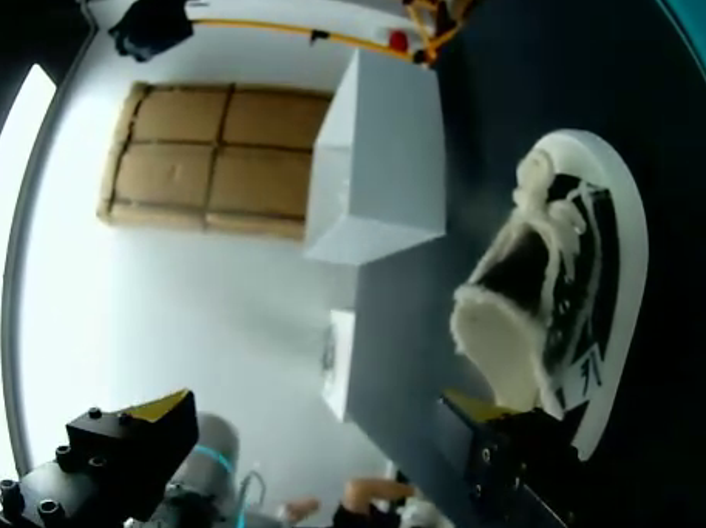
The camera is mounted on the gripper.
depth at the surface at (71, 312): 122 centimetres
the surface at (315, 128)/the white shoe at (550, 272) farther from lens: The surface at (315, 128)
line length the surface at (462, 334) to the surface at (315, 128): 153 centimetres
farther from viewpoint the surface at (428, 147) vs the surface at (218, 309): The surface at (218, 309)
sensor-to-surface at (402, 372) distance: 50 centimetres
